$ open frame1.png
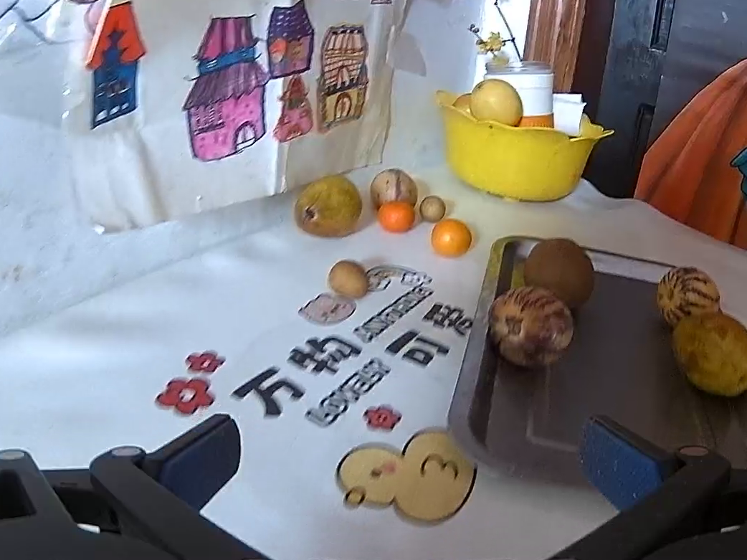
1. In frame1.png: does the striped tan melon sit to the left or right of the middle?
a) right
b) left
a
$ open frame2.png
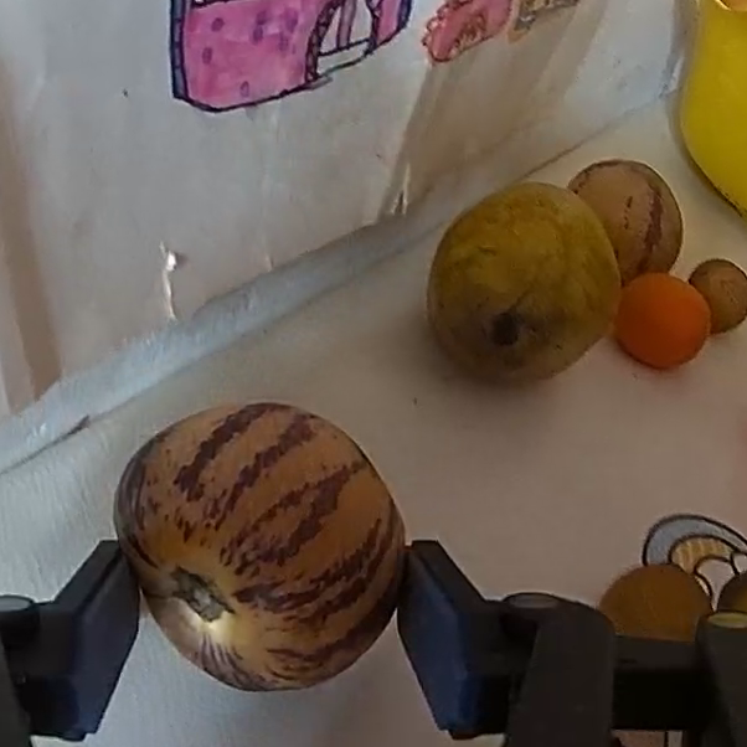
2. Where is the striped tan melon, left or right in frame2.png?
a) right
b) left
b
